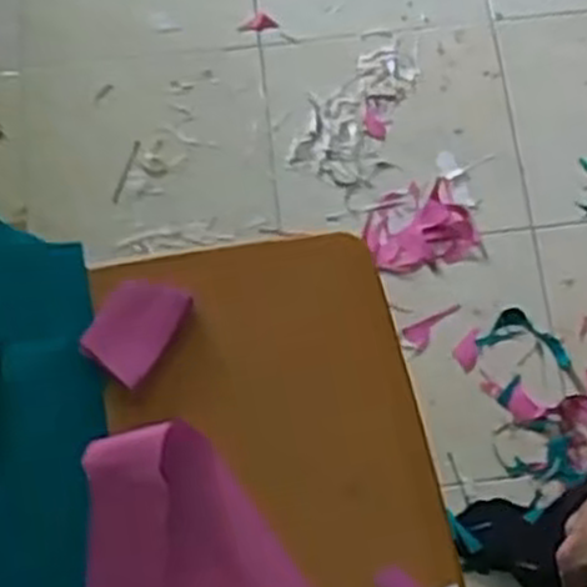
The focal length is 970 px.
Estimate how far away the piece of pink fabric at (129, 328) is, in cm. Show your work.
Edge pixels: (176, 286), (113, 378)
True span ≈ 8.1 cm
Span in pixels = √((176 - 113)² + (378 - 286)²) = 112 px
Distance from the camera = focal length × true span / span in pixels = 970 × 8.1 / 112 = 70.2 cm
